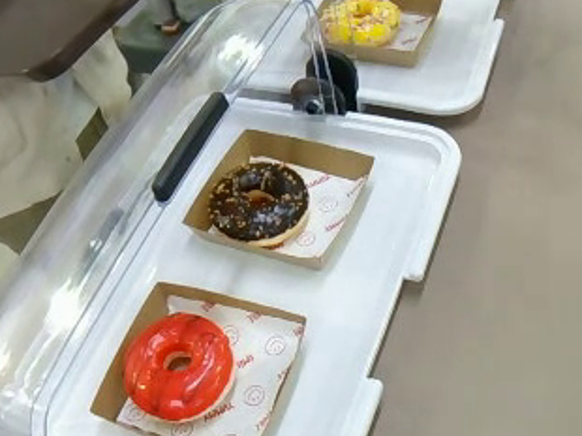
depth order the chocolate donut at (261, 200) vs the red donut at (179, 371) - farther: chocolate donut
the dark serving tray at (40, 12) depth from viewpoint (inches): 20.8
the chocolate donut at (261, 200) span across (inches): 3.6
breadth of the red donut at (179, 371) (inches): 3.5
